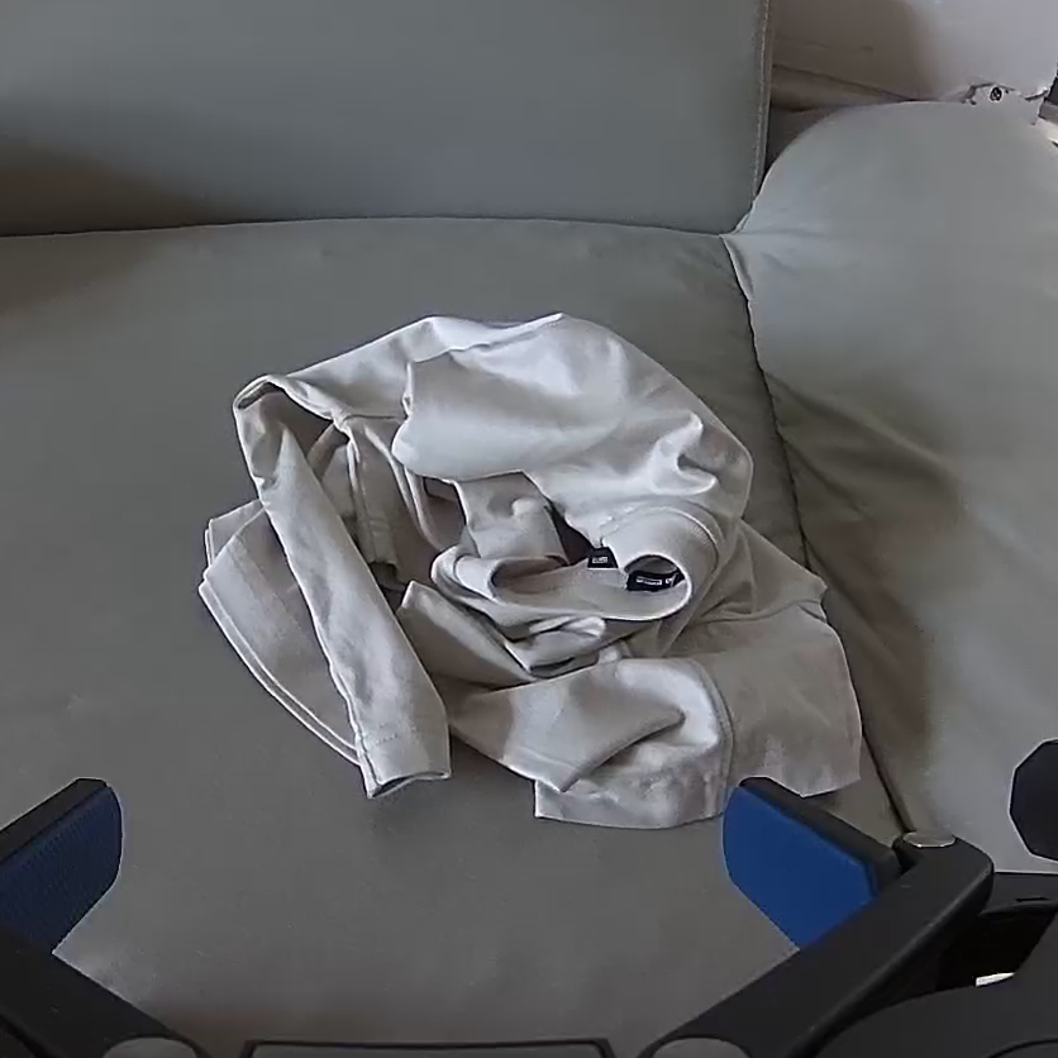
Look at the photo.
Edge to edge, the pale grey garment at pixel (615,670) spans 7.7 inches.
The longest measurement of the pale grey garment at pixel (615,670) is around 11.1 inches.
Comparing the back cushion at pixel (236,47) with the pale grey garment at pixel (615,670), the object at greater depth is the back cushion.
